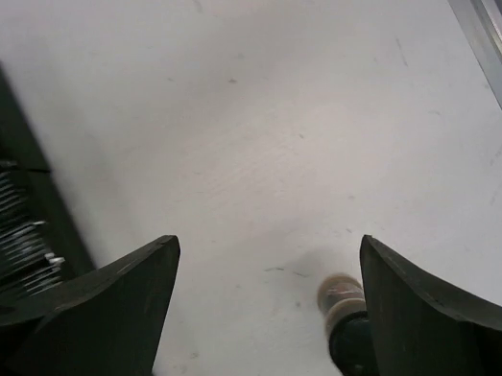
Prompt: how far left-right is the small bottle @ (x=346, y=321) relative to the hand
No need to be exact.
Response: From here, 4 centimetres right.

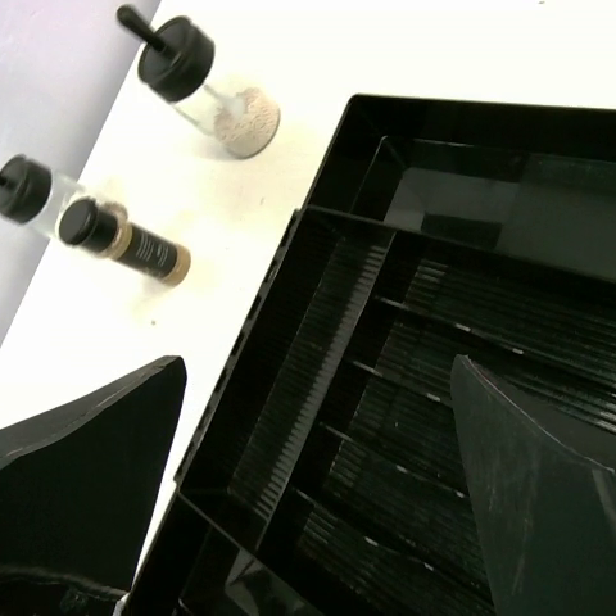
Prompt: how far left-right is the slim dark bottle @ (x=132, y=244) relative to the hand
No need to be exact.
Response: From here, 17 centimetres left.

